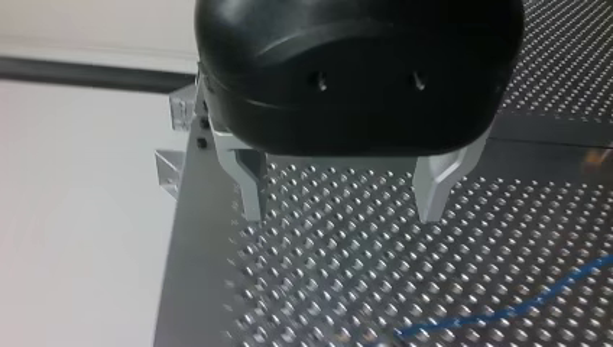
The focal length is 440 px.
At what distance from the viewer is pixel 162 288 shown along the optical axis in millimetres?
325

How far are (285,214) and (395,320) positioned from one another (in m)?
0.13

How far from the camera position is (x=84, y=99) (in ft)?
1.70

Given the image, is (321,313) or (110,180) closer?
(321,313)

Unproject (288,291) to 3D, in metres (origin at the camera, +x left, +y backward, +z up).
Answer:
(0.018, -0.337, -0.080)

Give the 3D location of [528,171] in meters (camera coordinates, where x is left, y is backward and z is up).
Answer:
(-0.237, -0.483, 0.017)

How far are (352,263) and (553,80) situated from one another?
472 millimetres

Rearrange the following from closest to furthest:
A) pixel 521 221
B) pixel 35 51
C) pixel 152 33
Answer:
pixel 521 221
pixel 35 51
pixel 152 33

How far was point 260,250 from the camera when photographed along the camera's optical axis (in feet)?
1.18

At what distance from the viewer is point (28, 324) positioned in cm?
31.1

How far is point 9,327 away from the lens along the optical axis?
30.7 cm

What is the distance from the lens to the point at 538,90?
60.9 centimetres

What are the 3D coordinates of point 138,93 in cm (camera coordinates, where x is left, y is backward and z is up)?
(21.4, -54.4, 11.6)

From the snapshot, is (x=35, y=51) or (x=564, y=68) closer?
(x=35, y=51)

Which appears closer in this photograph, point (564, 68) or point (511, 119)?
point (511, 119)

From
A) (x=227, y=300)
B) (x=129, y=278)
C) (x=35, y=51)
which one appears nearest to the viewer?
(x=227, y=300)

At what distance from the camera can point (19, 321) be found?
31.1cm

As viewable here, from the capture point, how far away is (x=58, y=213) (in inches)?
15.31

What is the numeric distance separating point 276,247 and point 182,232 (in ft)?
0.26

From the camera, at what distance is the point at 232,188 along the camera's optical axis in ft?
1.32

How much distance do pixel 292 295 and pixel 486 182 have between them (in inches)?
9.75

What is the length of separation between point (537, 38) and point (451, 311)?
57.7cm

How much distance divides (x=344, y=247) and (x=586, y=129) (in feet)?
1.28
